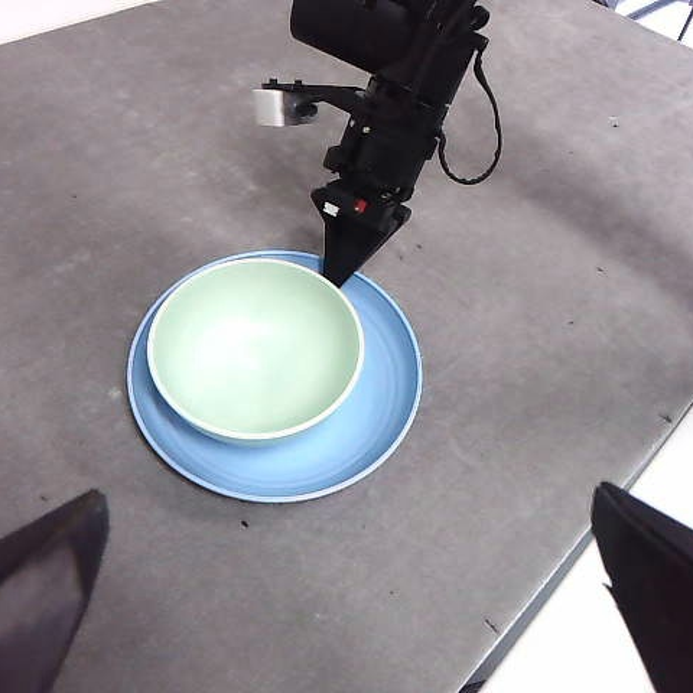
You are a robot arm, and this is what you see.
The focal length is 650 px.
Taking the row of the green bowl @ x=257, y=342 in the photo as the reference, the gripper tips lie below it.
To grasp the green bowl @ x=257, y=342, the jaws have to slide left.
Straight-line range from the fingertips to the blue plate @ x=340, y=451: 320 mm.
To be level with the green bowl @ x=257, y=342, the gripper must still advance 346 mm.
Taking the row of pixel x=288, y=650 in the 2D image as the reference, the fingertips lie above it.
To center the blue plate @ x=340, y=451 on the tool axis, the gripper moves 10 mm left and 149 mm down.
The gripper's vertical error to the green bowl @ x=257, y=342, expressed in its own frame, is 94 mm down.
